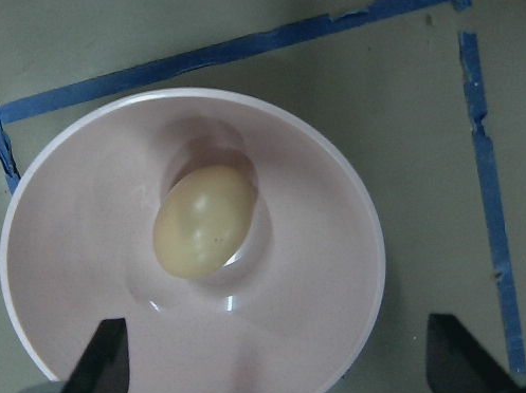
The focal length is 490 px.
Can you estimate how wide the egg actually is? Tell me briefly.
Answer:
The real-world width of the egg is close to 4.0 cm.
